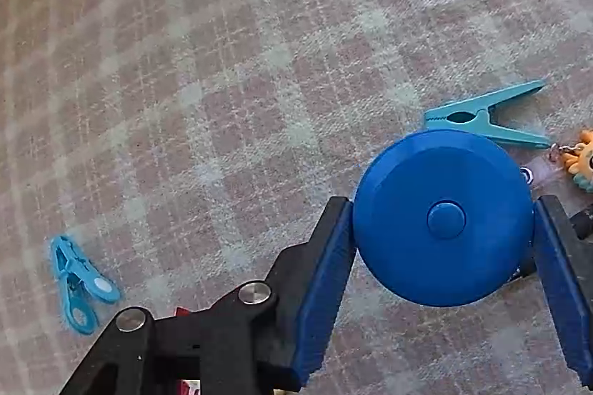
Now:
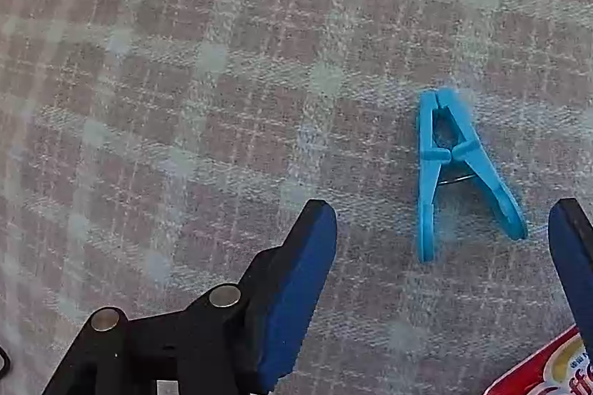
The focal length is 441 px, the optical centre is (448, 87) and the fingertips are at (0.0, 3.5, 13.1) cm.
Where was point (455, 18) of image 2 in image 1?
[56, 189]
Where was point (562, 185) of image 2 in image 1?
[131, 257]
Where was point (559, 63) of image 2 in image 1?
[102, 183]
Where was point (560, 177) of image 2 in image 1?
[127, 253]
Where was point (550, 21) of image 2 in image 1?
[91, 160]
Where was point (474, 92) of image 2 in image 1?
[75, 227]
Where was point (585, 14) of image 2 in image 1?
[105, 141]
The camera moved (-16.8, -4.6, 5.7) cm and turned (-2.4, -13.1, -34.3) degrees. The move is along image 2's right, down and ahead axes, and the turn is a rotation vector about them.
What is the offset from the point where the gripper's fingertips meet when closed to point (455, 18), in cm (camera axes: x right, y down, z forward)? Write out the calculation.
In image 1: (56, 189)
Lens distortion: too large to triangulate
Estimated depth ≈ 15.0 cm
Right of the camera = (x - centre x) · depth / focal length = (455 - 448) · 15.0 / 441 = 0.2 cm
Down from the camera = (y - centre y) · depth / focal length = (18 - 87) · 15.0 / 441 = -2.3 cm
Offset = (right, down, depth) - fingertips = (0.2, -2.3, 15.0) - (0.0, 3.5, 13.1) = (0.2, -5.8, 1.9) cm
Is that point where the fingertips would close? no
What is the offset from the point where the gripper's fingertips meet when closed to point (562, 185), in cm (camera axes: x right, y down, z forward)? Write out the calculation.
In image 1: (131, 257)
Lens distortion: too large to triangulate
Estimated depth ≈ 13.7 cm
Right of the camera ≈ 3.7 cm
Down from the camera ≈ 3.2 cm
Offset = (right, down, depth) - fingertips = (3.7, 3.2, 13.7) - (0.0, 3.5, 13.1) = (3.7, -0.3, 0.6) cm
Is that point where the fingertips would close? maybe
